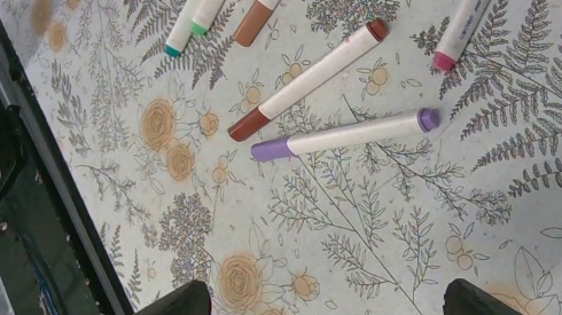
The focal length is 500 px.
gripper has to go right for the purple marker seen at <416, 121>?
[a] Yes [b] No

a

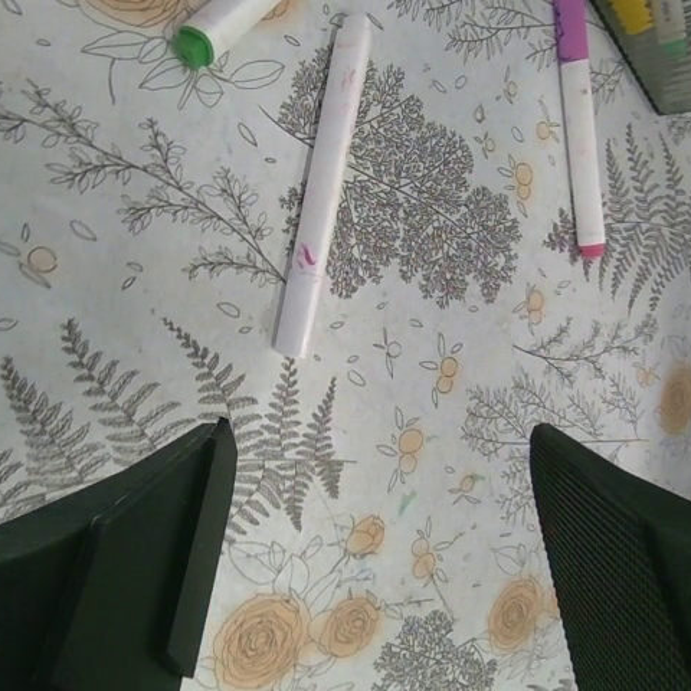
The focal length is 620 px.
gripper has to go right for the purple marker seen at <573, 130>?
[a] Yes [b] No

a

